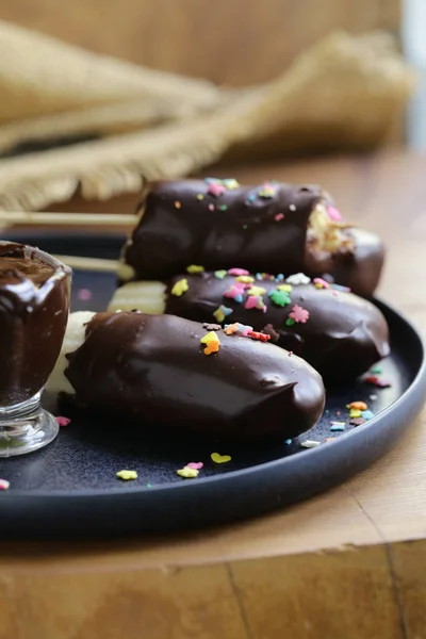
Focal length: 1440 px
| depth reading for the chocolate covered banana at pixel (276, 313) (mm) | 512 |
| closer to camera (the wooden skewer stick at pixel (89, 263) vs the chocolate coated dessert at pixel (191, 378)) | chocolate coated dessert |
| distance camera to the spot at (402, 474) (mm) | 467 |
